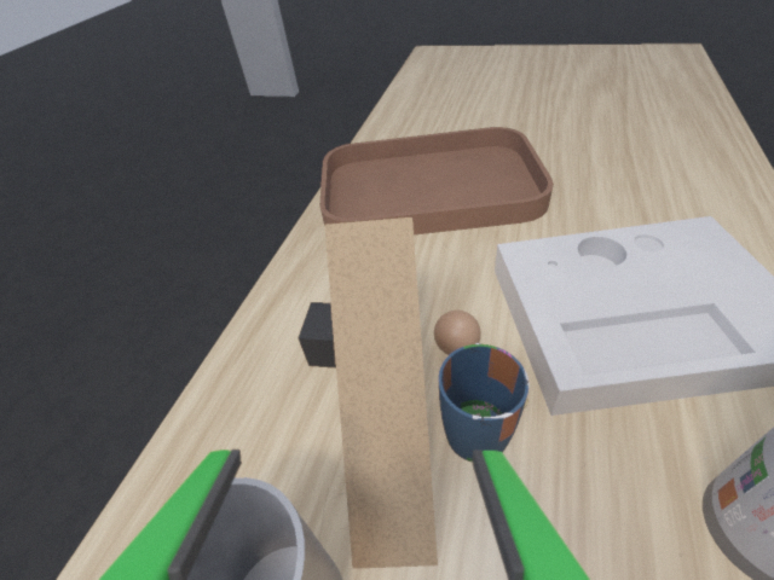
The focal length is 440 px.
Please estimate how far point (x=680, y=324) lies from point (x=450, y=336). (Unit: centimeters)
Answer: 18.5 cm
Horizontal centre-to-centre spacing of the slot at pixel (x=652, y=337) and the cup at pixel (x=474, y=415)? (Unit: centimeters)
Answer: 14.8 cm
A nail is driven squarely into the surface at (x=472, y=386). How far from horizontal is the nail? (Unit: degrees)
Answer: 5 deg
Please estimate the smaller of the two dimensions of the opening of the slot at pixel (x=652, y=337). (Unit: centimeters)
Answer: 4.9 cm
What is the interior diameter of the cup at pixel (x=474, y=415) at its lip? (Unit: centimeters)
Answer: 5.2 cm
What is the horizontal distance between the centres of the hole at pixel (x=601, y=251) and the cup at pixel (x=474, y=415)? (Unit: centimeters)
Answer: 20.4 cm
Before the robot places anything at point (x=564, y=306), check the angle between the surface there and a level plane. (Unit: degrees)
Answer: 0 deg
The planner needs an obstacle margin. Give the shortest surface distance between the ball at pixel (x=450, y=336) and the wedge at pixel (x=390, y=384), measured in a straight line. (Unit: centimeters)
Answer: 1.6 cm
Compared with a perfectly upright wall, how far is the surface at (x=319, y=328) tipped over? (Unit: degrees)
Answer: 90 deg
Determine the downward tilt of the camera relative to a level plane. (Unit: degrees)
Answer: 46 deg
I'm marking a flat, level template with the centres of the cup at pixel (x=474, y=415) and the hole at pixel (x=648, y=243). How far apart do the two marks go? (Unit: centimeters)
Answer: 23.9 cm
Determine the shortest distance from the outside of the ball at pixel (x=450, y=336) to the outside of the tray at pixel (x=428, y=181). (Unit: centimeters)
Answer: 14.3 cm
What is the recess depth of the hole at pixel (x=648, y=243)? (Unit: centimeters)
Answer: 0.4 cm
